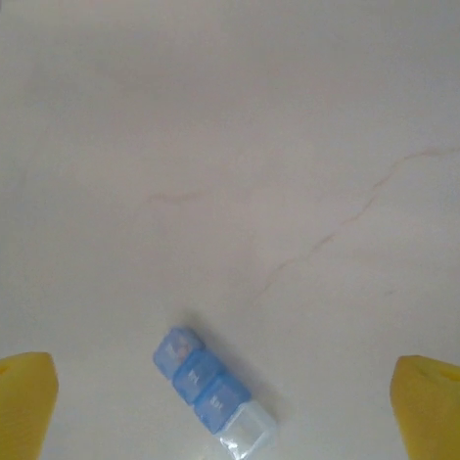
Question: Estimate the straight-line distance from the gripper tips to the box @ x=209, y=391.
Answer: The Euclidean distance from the gripper fingertips to the box @ x=209, y=391 is 24 centimetres.

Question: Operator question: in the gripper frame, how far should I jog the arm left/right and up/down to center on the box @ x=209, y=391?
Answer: The sideways and vertical offset from the gripper's axis to the box @ x=209, y=391 is 1 centimetre to the left and 19 centimetres down.

